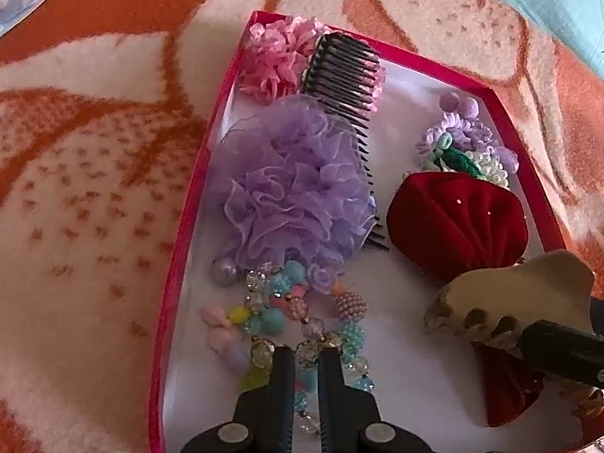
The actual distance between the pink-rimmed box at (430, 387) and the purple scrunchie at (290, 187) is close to 4.1 in.
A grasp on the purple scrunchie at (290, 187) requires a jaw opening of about 2.8 in.
